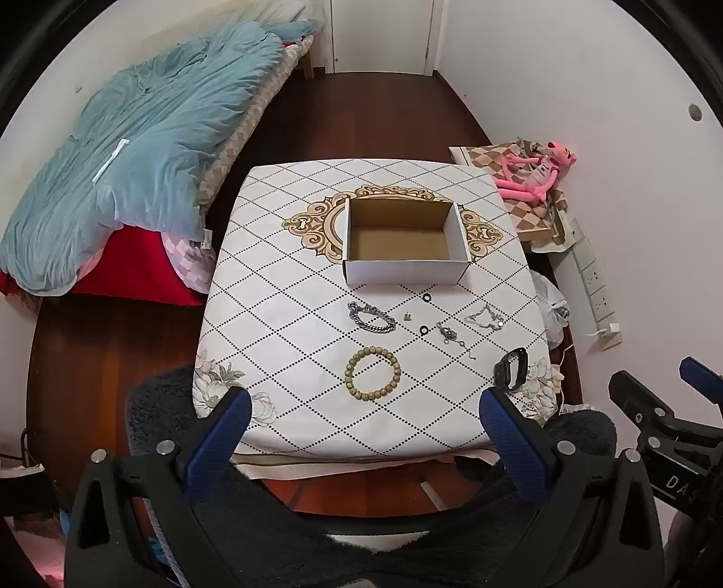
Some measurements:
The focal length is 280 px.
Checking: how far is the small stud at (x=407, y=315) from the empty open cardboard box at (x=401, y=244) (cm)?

12.8

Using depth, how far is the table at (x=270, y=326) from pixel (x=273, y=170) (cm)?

37.0

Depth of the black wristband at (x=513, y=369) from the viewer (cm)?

37.7

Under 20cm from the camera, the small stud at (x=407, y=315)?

nope

